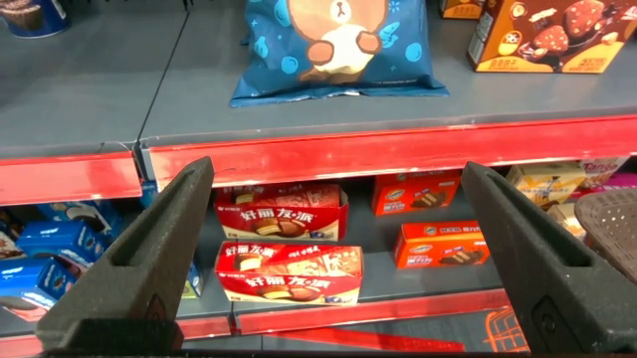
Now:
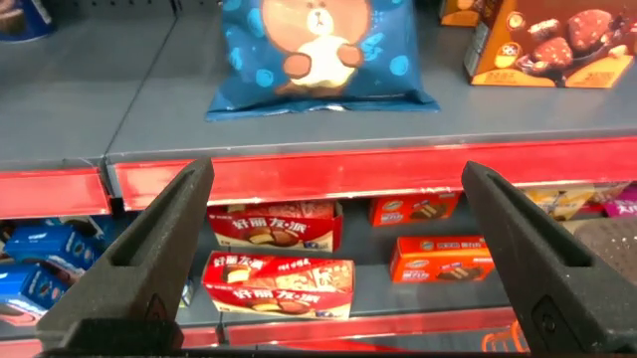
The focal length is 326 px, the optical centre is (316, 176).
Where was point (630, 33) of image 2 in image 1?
[621, 21]
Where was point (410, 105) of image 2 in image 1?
[422, 91]
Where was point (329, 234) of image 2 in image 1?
[335, 223]
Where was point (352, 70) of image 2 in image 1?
[371, 56]
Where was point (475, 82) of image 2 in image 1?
[480, 69]
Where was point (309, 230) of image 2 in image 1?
[315, 219]
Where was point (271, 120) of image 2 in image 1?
[293, 106]
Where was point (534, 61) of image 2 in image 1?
[535, 48]
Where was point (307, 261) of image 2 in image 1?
[316, 247]
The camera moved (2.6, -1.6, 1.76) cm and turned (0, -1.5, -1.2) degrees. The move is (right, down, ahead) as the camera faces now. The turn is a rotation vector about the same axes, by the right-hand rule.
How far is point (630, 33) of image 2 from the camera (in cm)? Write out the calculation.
In image 1: (621, 21)
Lens distortion: small
Without the rotation = (621, 21) rotated by (0, 1.5, 1.2) degrees = (641, 24)
Parallax in x = 641 - 630 = 11 px
Pixels from centre = 641 - 316 = 325 px
Depth = (focal length * move right - pixels from centre * move ahead) / parallax = (326 * 2.6 - 325 * 1.76) / 11 = (847.6 - 572) / 11 = 275.6 / 11 = 25.1 cm
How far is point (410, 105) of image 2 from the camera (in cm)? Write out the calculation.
In image 1: (422, 91)
Lens distortion: small
Without the rotation = (422, 91) rotated by (0, 1.5, 1.2) degrees = (433, 93)
Parallax in x = 433 - 410 = 23 px
Pixels from centre = 433 - 316 = 117 px
Depth = (focal length * move right - pixels from centre * move ahead) / parallax = (326 * 2.6 - 117 * 1.76) / 23 = (847.6 - 205.92) / 23 = 641.68 / 23 = 27.9 cm
